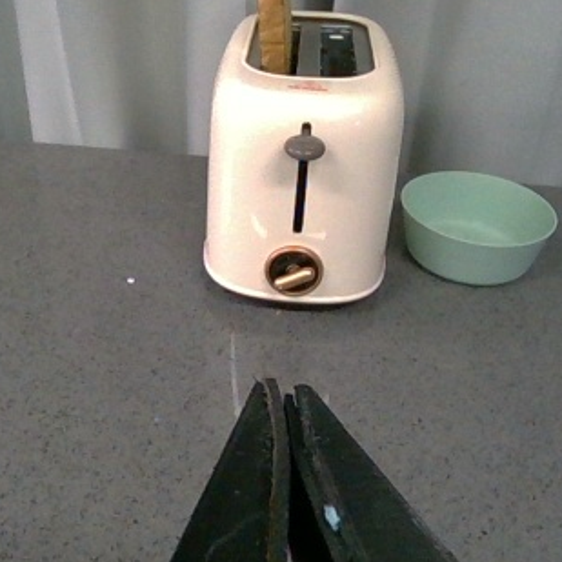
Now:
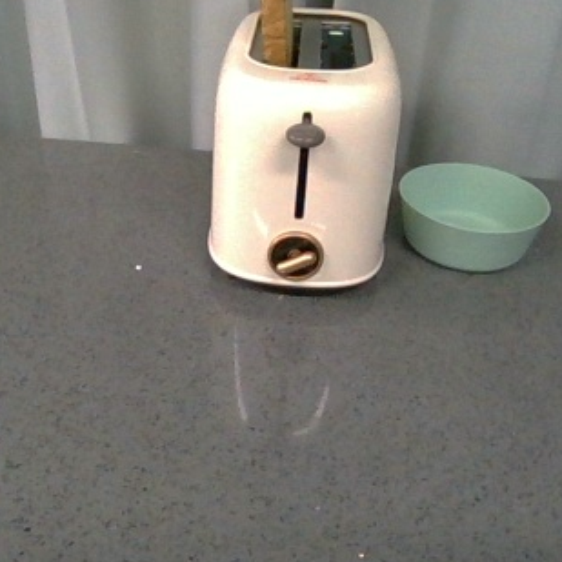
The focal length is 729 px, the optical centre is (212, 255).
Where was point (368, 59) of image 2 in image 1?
[369, 65]
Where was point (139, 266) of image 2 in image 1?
[131, 279]
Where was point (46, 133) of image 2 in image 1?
[38, 138]
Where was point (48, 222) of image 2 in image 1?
[38, 232]
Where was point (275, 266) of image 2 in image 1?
[273, 281]
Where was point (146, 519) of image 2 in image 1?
[136, 554]
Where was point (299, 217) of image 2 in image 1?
[297, 231]
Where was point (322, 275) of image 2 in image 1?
[322, 290]
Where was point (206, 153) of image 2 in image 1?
[202, 159]
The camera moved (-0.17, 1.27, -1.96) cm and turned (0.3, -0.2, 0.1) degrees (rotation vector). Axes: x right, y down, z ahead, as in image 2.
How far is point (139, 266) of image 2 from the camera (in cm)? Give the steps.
In image 1: (131, 279)
Lens distortion: small
With the camera's turn undone = (131, 279) rotated by (-0.3, 0.2, -0.1) degrees = (134, 283)
Shift in y = 283 - 266 = 17 px
Pixels from centre = 283 - 255 = 28 px
Depth = (focal length * move down - pixels from centre * move ahead) / shift = (729 * 1.27 - 28 * (-1.96)) / 17 = (925.83 - (-54.88)) / 17 = 980.71 / 17 = 57.7 cm
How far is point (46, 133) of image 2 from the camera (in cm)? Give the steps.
In image 1: (38, 138)
Lens distortion: small
With the camera's turn undone = (38, 138) rotated by (-0.3, 0.2, -0.1) degrees = (41, 142)
Shift in y = 142 - 133 = 9 px, too small to triangulate
Estimated depth: about 81.1 cm
